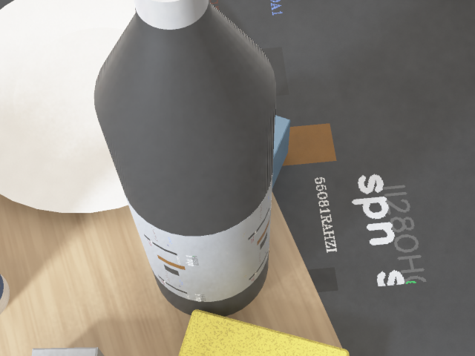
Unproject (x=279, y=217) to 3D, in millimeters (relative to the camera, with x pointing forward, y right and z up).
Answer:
(568, 33, -31)

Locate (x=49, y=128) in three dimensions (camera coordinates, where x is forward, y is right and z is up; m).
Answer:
(0.607, -0.159, 0.042)

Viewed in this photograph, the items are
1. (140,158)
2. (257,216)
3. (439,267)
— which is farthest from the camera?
(439,267)

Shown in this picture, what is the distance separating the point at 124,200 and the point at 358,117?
20.9 cm

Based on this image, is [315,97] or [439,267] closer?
[439,267]

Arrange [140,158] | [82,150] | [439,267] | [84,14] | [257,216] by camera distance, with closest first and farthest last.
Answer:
[140,158] < [257,216] < [439,267] < [82,150] < [84,14]

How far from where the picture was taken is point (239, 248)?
16.83 inches

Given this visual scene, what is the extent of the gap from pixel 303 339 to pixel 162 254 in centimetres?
12.4

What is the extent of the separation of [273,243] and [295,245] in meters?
0.02

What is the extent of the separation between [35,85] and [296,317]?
0.30 metres

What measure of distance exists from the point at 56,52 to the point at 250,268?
29.7cm

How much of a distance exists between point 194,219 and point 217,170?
50mm

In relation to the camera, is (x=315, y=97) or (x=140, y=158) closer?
(x=140, y=158)

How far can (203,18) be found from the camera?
0.29m

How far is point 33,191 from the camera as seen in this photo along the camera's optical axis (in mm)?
567

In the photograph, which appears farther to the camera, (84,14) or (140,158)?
(84,14)

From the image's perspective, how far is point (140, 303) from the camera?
53.8 cm

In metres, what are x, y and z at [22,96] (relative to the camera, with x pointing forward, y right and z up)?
(0.623, -0.186, 0.071)

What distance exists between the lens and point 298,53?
0.64 m

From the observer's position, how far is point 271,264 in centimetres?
55.0

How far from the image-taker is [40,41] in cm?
64.8

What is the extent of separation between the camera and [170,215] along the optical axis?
0.37 meters

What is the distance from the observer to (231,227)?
1.299 feet
